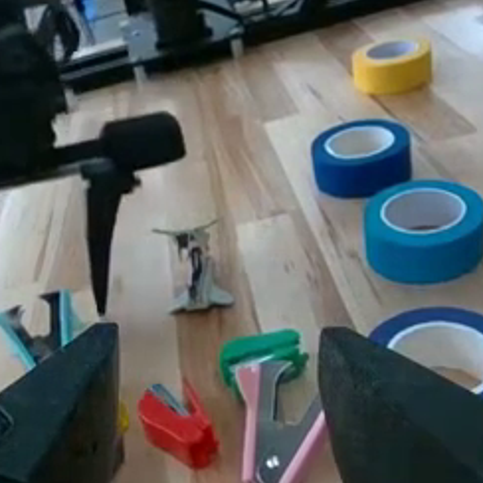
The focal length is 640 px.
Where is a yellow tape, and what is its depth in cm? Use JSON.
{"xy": [390, 62], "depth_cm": 50.8}
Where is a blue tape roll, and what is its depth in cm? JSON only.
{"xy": [444, 337], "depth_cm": 26.7}
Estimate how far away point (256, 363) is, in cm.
28.8
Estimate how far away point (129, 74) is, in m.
0.71
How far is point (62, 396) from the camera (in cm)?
7.8
